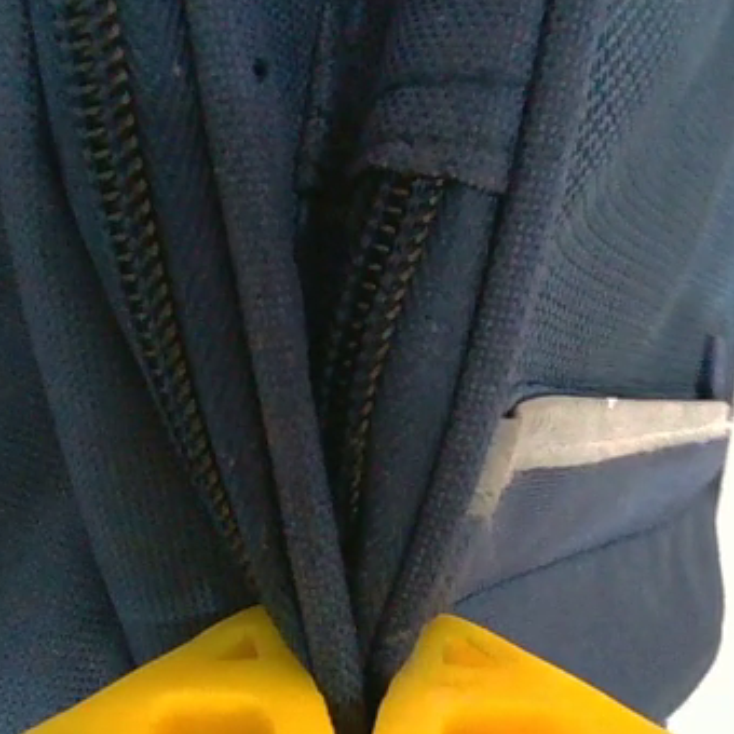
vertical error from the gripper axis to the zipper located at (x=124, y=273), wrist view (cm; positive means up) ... 4.5
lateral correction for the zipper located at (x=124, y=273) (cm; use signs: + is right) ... -2.1
